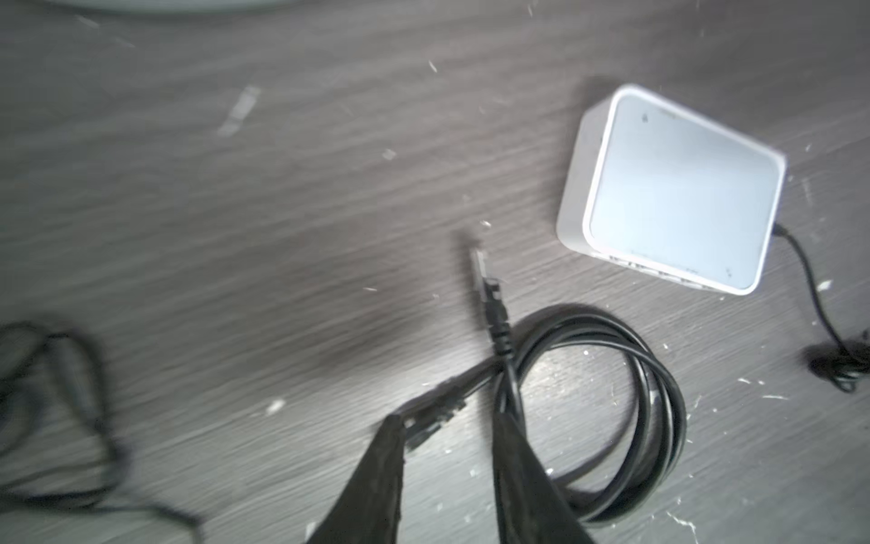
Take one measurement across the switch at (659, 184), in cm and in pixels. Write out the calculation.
Physical size ≈ 10.8 cm
Edges: (571, 157), (774, 221)
Size in pixels = √((774 - 571)² + (221 - 157)²) = 213 px
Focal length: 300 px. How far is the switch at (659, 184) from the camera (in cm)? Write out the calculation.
Depth = focal length × physical size / size in pixels = 300 × 10.8 / 213 = 15.2 cm
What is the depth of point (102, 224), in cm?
11.7
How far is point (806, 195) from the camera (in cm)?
18.7
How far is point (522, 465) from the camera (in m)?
0.071
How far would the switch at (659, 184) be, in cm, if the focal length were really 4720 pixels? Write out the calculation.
Depth = focal length × physical size / size in pixels = 4720 × 10.8 / 213 = 239.3 cm
